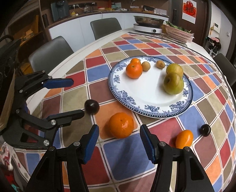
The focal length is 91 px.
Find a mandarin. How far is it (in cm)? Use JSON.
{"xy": [121, 124], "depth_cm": 12.3}
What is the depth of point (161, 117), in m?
0.14
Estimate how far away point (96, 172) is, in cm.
10.9
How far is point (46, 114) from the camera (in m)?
0.17
